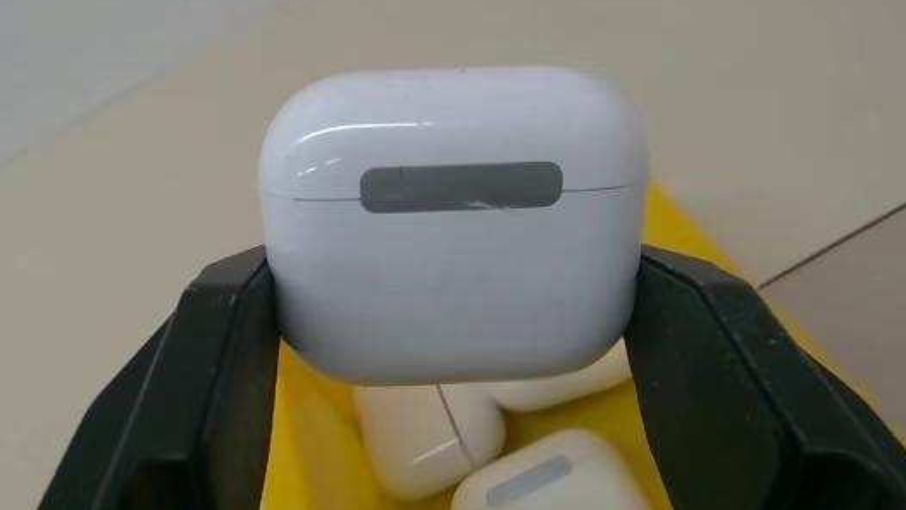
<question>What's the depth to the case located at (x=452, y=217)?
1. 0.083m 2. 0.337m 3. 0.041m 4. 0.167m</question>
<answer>1</answer>
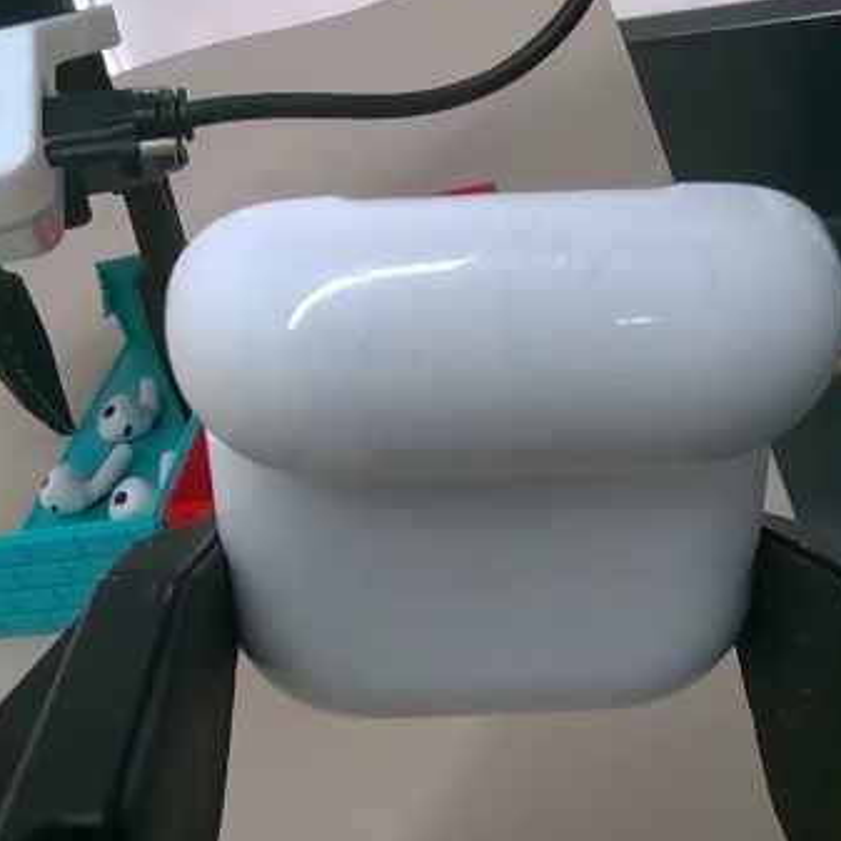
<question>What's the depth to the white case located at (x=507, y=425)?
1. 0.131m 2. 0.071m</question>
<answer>2</answer>
